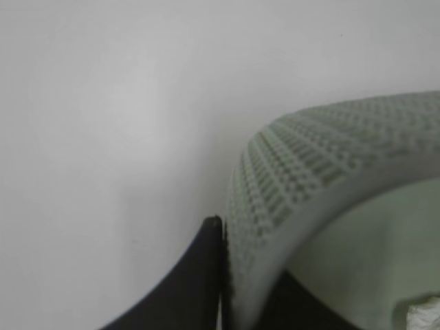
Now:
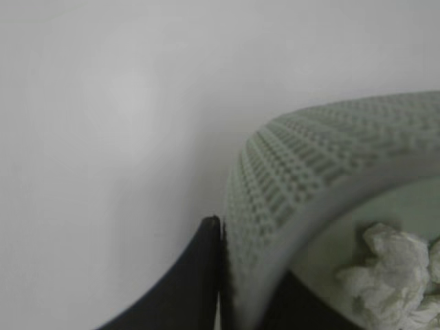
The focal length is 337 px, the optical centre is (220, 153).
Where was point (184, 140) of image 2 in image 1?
[158, 140]
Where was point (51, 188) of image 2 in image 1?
[28, 199]
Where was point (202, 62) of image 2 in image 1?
[168, 59]
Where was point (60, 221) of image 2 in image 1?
[41, 231]
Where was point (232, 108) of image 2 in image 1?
[204, 104]
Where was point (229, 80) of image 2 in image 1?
[198, 75]
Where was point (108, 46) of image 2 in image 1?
[72, 52]
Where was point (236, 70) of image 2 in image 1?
[204, 65]
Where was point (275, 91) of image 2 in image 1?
[246, 82]
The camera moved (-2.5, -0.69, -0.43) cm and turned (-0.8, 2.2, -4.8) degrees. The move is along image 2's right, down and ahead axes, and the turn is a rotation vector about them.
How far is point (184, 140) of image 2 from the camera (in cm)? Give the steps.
Match in image 1: (158, 140)
Lens distortion: small
With the camera's turn undone = (158, 140) rotated by (0.8, -2.2, 4.8) degrees = (146, 129)
Parallax in x = 146 - 184 = -38 px
Pixels from centre = 146 - 220 = -74 px
Depth = (focal length * move right - pixels from centre * move ahead) / parallax = (337 * (-2.5) - (-74) * (-0.43)) / (-38) = (-842.5 - 31.82) / (-38) = -874.32 / (-38) = 23.0 cm
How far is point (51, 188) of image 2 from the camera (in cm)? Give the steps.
Match in image 1: (28, 199)
Lens distortion: small
With the camera's turn undone = (28, 199) rotated by (0.8, -2.2, 4.8) degrees = (8, 178)
Parallax in x = 8 - 51 = -43 px
Pixels from centre = 8 - 220 = -212 px
Depth = (focal length * move right - pixels from centre * move ahead) / parallax = (337 * (-2.5) - (-212) * (-0.43)) / (-43) = (-842.5 - 91.16) / (-43) = -933.66 / (-43) = 21.7 cm
